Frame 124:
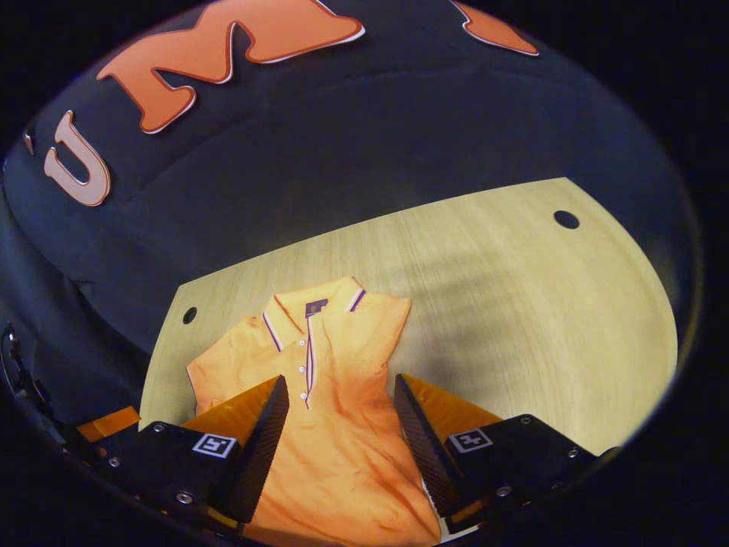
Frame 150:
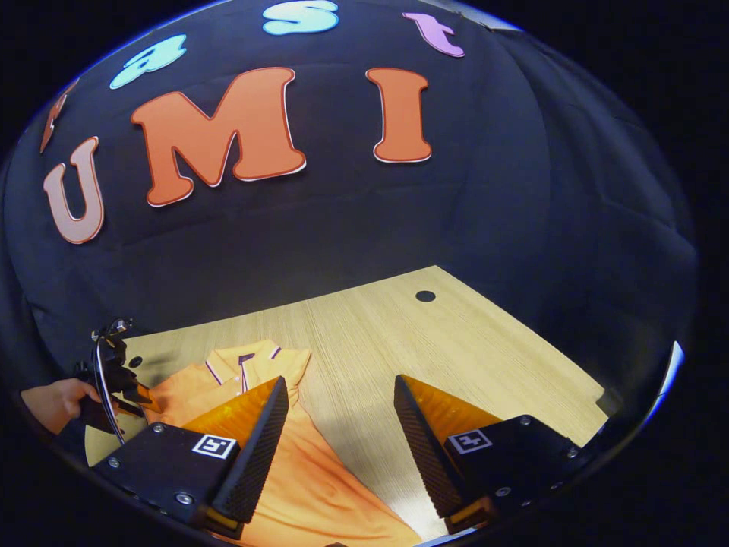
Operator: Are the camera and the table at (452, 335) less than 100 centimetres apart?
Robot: Yes
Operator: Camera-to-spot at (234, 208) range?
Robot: ~43.6 centimetres
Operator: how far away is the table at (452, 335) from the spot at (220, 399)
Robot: ~47.0 centimetres
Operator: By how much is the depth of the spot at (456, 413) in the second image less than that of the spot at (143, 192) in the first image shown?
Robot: 19.4 centimetres
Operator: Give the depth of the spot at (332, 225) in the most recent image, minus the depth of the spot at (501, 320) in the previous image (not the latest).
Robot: 28.4 centimetres
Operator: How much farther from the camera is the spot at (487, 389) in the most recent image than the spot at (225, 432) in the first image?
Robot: 27.0 centimetres
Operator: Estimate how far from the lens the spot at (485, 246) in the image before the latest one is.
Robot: ~33.9 centimetres
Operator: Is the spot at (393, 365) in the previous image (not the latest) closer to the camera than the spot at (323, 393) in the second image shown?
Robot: Yes
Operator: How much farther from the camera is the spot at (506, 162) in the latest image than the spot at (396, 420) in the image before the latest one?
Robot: 33.1 centimetres
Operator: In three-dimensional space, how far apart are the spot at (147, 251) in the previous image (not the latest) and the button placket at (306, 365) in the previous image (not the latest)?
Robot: ~51.8 centimetres
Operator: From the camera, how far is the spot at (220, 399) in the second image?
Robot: ~30.9 centimetres
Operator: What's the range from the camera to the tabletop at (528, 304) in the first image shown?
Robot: ~26.1 centimetres
